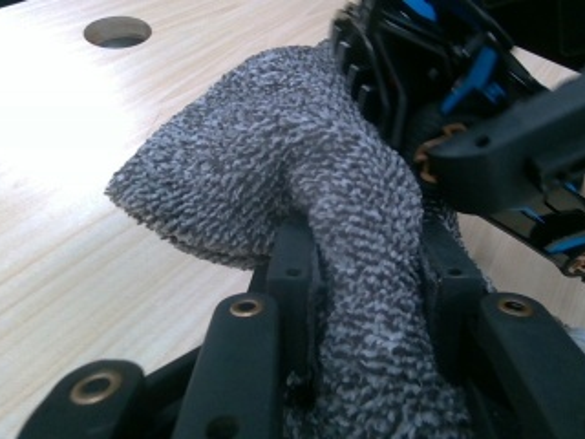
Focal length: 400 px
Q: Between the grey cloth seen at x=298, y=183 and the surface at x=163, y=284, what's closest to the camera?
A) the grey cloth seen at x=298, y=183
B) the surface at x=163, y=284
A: A
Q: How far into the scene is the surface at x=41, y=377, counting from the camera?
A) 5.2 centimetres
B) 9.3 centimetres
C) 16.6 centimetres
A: C
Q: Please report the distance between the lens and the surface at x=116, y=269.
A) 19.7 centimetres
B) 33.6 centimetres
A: A
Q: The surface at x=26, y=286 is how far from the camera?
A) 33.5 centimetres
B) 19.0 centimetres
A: B
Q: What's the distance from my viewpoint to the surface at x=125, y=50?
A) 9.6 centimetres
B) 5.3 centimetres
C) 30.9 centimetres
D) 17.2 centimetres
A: C
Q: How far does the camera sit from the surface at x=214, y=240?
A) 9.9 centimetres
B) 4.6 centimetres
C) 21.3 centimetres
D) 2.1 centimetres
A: A
